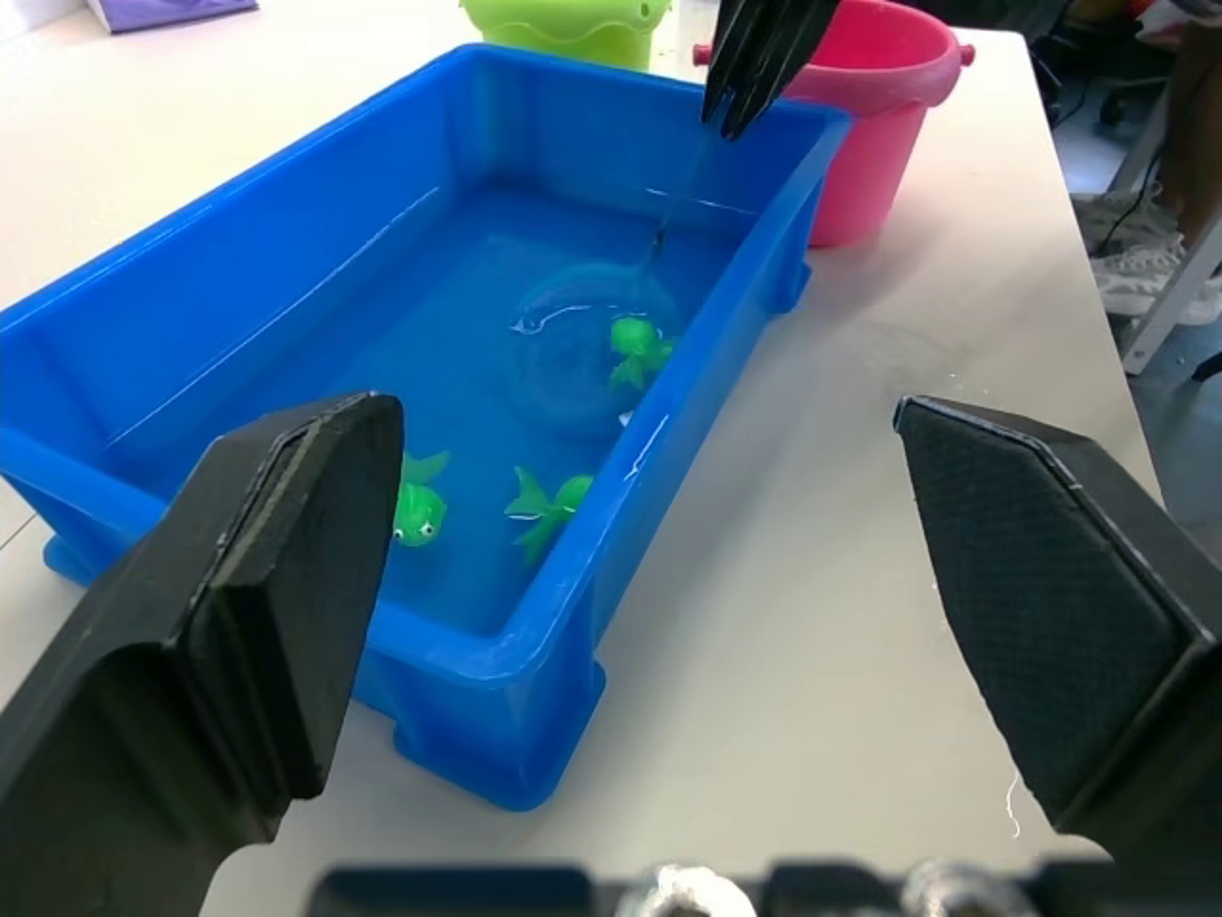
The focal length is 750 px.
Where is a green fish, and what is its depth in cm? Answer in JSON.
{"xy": [417, 511], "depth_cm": 22.6}
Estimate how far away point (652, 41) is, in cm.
39.1
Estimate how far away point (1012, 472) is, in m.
0.073
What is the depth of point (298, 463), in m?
0.068
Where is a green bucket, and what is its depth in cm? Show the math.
Location: (608, 33)
Edges: (484, 35), (652, 35)
Size in the image = 652 - 484 = 168 px
True size: about 8.6 cm
Depth = focal length * true size / size in the image = 750 * 8.6 / 168 = 38.4 cm
